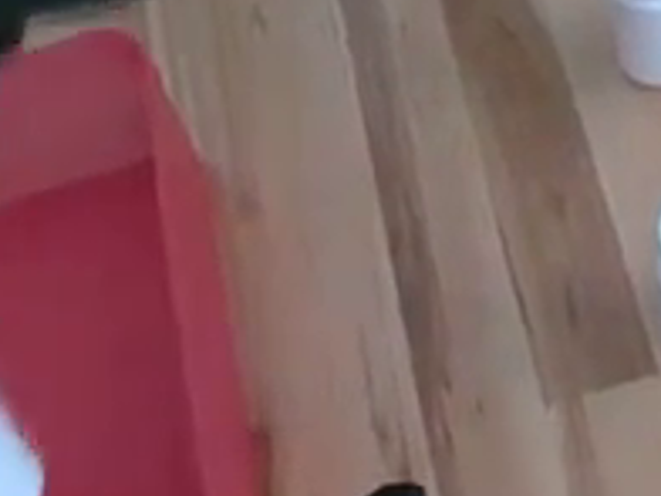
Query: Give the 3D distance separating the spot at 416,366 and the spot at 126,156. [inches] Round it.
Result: 6 in.
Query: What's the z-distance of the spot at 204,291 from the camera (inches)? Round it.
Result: 17 in.
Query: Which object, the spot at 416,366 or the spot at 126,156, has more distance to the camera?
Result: The spot at 126,156.
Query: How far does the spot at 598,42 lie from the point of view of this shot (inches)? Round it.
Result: 18 in.
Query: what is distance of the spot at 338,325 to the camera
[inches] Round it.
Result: 17 in.
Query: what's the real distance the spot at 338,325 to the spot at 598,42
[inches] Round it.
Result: 6 in.
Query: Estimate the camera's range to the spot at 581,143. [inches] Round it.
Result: 17 in.
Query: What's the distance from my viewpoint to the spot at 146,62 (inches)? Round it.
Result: 17 in.
